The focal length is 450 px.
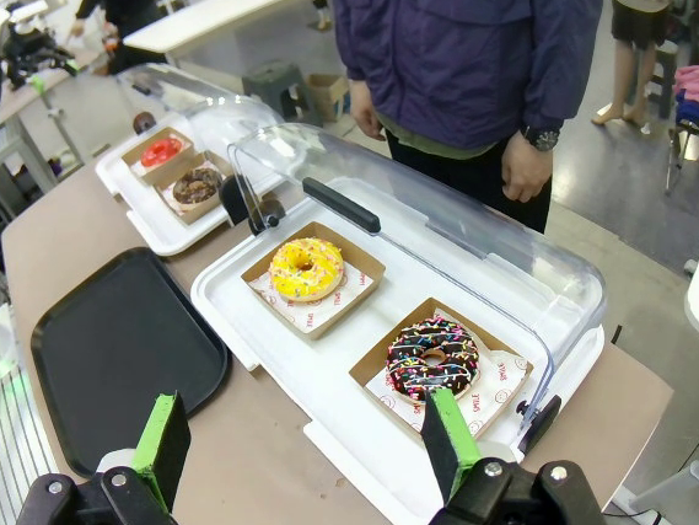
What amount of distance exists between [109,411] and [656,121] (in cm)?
278.7

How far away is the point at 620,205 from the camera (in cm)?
169.1

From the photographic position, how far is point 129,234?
0.730 m

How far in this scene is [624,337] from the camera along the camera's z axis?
4.240 ft

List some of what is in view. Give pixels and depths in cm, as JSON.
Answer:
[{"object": "black tray", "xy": [113, 351], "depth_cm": 55.7}, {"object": "chocolate donut", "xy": [195, 183], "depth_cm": 73.5}]

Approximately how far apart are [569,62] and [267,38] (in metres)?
3.808

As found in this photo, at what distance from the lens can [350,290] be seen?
548 millimetres

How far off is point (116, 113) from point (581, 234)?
11.670 ft

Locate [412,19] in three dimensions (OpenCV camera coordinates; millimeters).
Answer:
(91, -343, 560)

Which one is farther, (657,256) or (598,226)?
(598,226)

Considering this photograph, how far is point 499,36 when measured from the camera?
51.3cm

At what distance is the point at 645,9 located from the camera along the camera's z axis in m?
1.435

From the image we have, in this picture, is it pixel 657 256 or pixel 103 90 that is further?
pixel 103 90

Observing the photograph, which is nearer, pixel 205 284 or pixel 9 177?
pixel 205 284

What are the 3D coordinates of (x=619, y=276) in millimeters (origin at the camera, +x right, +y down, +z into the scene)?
(1015, 51, 1458)

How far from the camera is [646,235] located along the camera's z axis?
1.555 meters

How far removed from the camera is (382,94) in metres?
0.708

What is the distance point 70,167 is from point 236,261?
290.7cm
